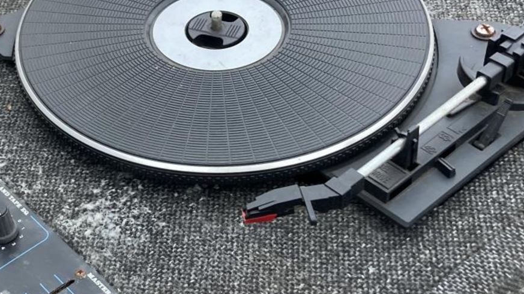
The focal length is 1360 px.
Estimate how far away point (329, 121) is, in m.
0.860
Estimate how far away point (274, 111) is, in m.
0.873
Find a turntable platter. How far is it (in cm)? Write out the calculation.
Location: (227, 48)
Edge pixels: (15, 51), (434, 44)
Apparent size = √((434 − 15)² + (51 − 44)²) = 419 px
True size ≈ 28.5 cm
Depth = focal length × true size ÷ apparent size = 1360 × 28.5 ÷ 419 = 92.5 cm
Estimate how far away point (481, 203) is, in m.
0.852
